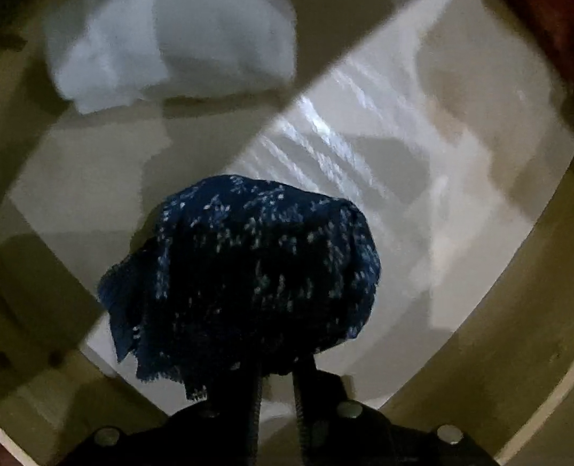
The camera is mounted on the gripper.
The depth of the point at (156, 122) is 16 cm.
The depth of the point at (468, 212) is 17 cm.
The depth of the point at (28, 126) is 16 cm.
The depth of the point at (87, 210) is 16 cm.
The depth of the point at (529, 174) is 17 cm.
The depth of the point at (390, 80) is 16 cm.
